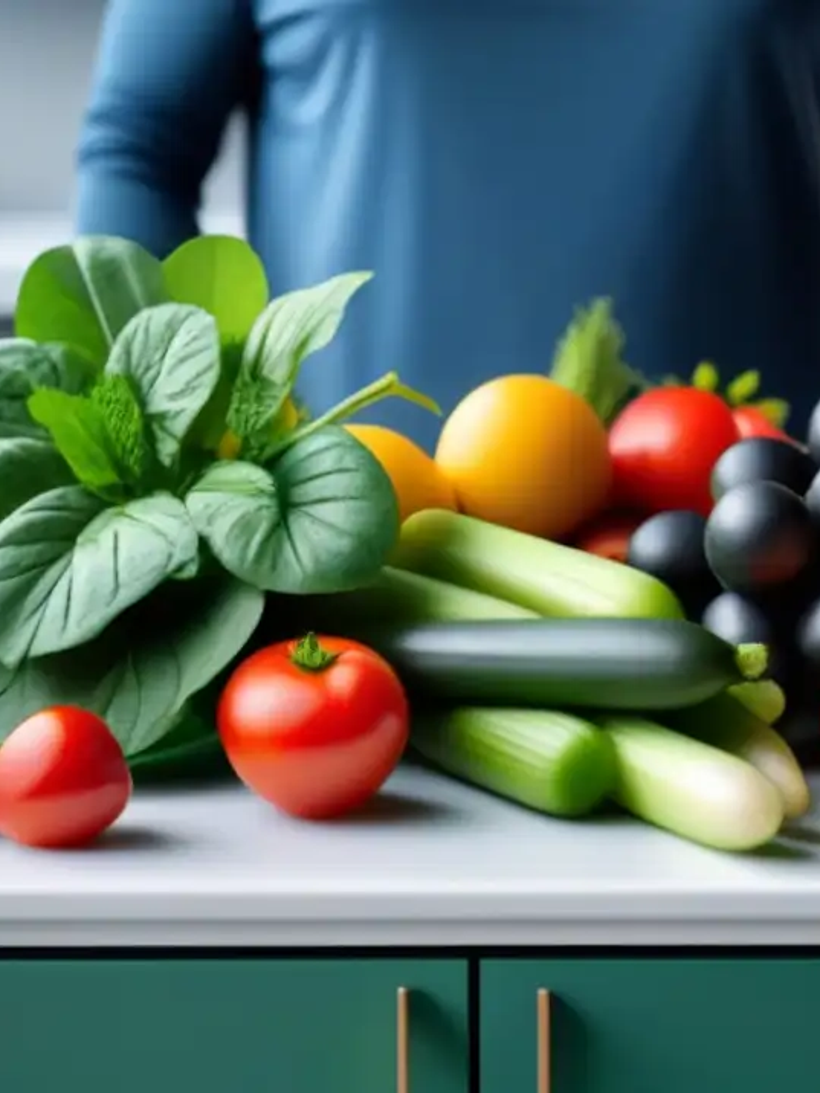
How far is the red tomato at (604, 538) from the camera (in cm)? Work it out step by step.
Opposite edges: (578, 536), (628, 554)
Real size ~ 2.8 cm
Apparent size = sqrt((628 - 578)**2 + (554 - 536)**2) = 53 px
Focal length ~ 1910 px
Depth = focal length * real size / apparent size = 1910 * 2.8 / 53 = 100.9 cm
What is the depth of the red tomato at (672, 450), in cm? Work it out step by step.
Opposite edges: (608, 438), (738, 438)
Real size ~ 7.1 cm
Apparent size = 738 - 608 = 130 px
Depth = focal length * real size / apparent size = 1910 * 7.1 / 130 = 104.3 cm
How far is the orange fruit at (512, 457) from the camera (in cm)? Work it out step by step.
Opposite edges: (435, 457), (610, 457)
Real size ~ 9.2 cm
Apparent size = 610 - 435 = 175 px
Depth = focal length * real size / apparent size = 1910 * 9.2 / 175 = 100.4 cm
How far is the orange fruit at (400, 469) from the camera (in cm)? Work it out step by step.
Opposite edges: (347, 425), (456, 510)
Real size ~ 7.2 cm
Apparent size = sqrt((456 - 347)**2 + (510 - 425)**2) = 138 px
Depth = focal length * real size / apparent size = 1910 * 7.2 / 138 = 99.7 cm
